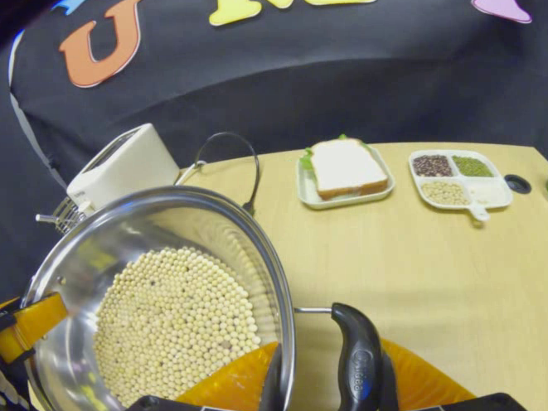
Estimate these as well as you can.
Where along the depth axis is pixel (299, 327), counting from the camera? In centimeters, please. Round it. 27 centimeters
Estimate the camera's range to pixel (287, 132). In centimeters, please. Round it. 63 centimeters
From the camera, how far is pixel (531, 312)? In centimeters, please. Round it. 17 centimeters
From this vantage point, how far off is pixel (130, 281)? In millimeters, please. 233 millimeters
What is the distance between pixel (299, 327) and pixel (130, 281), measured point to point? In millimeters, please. 193 millimeters
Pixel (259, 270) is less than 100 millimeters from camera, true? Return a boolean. false
